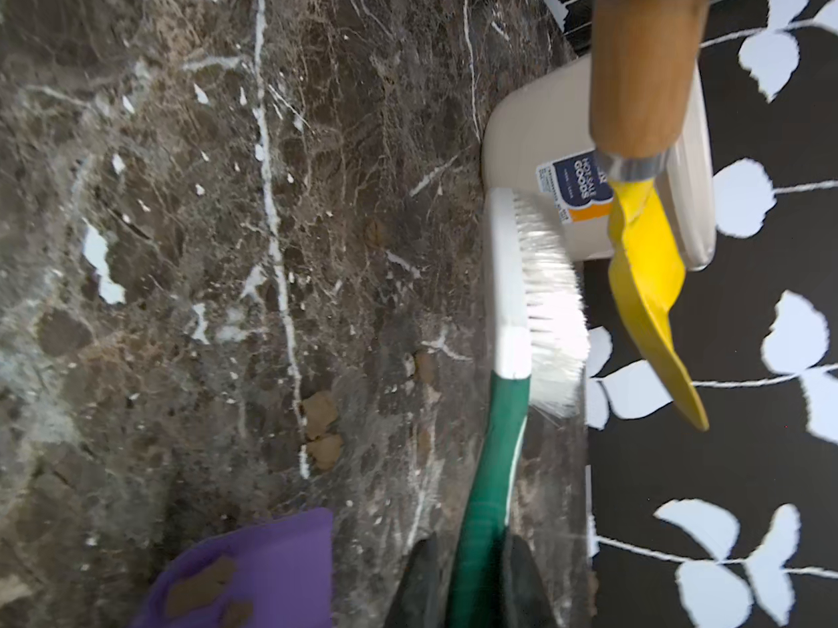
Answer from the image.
Of the purple trowel and the green-handled brush, the one the claw is nearest to is the green-handled brush.
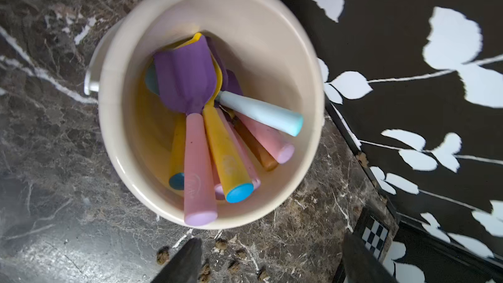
Of the bucket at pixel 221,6 and the pink handle at pixel 198,184, the one the claw is nearest to is the pink handle.
